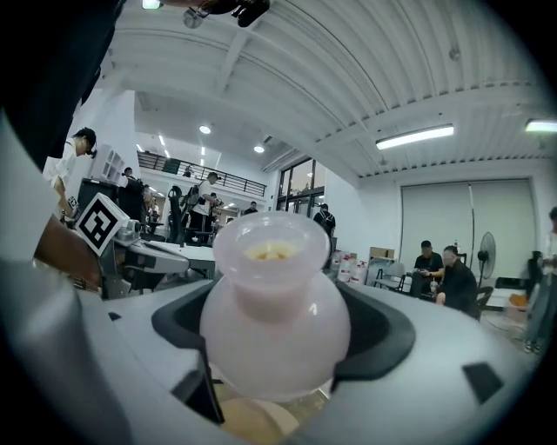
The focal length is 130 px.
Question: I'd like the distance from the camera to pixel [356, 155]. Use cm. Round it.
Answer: 238

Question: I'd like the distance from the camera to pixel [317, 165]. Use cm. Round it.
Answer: 529

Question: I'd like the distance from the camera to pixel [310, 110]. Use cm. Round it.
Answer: 159

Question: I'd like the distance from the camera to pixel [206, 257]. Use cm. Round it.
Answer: 105

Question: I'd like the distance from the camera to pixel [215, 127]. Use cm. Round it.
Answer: 527

